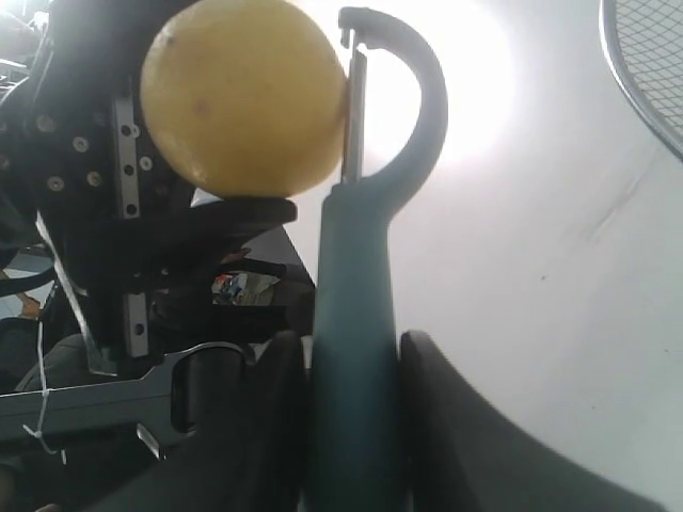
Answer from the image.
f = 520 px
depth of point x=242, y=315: 49 inches.
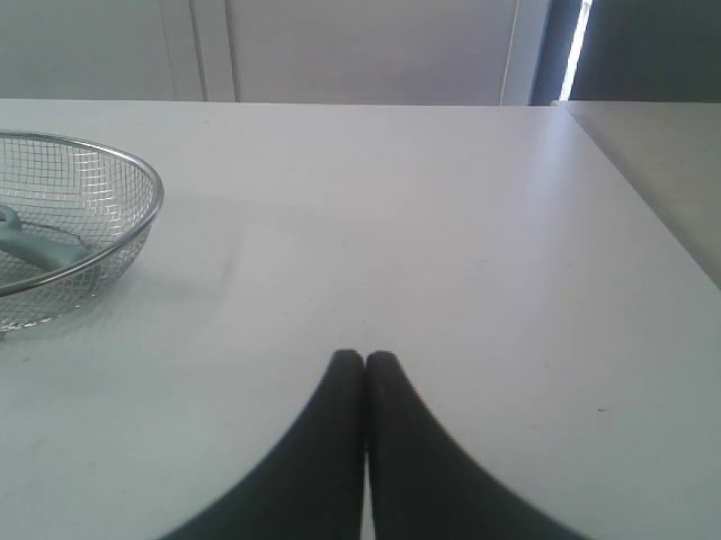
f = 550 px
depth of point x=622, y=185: 22 inches.
